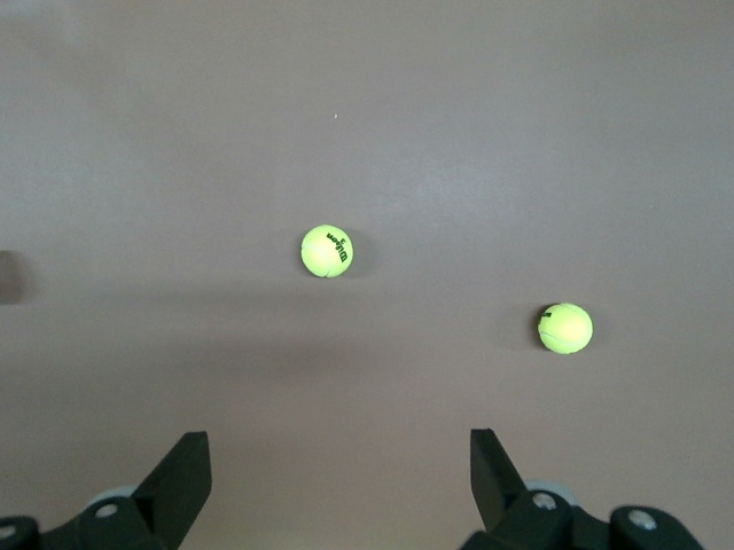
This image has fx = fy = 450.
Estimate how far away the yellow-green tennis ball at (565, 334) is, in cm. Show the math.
True size ≈ 6.5 cm
Edge pixels: (565, 304), (565, 353)
Size in pixels = 353 - 304 = 49 px
Depth = focal length · true size / size in pixels = 450 · 6.5 / 49 = 59.7 cm
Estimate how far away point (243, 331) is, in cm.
63.2
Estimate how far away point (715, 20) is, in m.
0.588
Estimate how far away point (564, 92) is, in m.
0.598
